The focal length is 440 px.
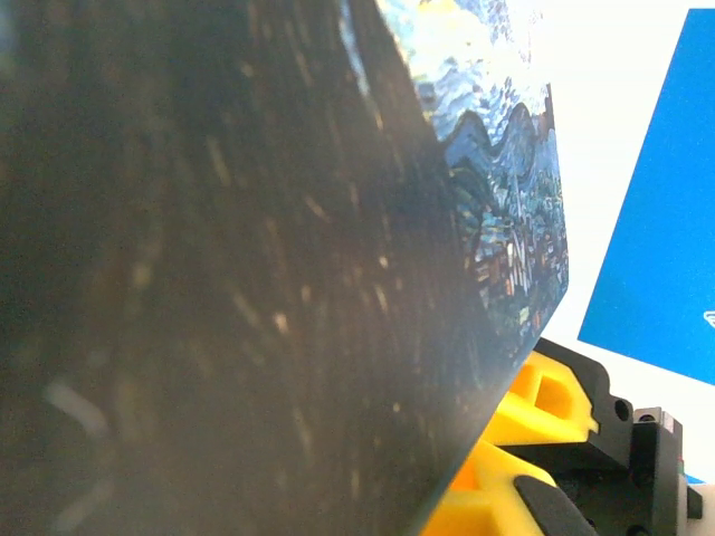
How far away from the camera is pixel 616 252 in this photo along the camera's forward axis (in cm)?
56.6

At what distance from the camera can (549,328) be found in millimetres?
621

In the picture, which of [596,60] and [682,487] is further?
[596,60]

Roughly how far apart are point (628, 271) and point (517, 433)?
533mm

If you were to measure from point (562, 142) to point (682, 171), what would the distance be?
0.140m

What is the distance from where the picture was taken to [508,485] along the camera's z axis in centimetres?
6.1

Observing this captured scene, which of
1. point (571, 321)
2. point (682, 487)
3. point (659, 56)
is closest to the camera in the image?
point (682, 487)

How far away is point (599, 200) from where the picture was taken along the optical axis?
565 mm

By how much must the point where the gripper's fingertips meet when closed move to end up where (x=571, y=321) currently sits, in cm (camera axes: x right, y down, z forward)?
(29.3, 3.9, 51.1)

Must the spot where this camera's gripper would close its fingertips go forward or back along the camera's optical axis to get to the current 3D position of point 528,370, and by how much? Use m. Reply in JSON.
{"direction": "forward", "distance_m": 0.033}

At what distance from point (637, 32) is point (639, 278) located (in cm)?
29.9

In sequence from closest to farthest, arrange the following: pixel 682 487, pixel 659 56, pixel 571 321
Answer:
1. pixel 682 487
2. pixel 659 56
3. pixel 571 321

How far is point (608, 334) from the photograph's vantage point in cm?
58.5

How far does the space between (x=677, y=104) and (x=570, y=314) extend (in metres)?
0.285

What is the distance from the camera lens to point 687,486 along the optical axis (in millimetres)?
123

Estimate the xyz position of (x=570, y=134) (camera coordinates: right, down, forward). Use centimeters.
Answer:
(27.7, -17.3, 56.9)

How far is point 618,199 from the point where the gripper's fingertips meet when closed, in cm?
58.0

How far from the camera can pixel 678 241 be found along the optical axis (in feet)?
1.745

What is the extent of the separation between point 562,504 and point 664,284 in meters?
0.605

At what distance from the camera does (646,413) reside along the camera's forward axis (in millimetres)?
132

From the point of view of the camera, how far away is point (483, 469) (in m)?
0.065

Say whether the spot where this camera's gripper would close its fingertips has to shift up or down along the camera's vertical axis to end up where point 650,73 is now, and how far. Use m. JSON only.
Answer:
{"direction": "up", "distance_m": 0.267}

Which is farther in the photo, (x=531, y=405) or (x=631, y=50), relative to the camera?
(x=631, y=50)

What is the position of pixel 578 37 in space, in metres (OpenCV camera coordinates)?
(0.277, -0.290, 0.549)

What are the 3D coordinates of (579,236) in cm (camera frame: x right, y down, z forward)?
(29.5, -4.2, 58.3)

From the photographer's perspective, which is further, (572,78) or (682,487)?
(572,78)

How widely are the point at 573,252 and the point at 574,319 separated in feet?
0.306
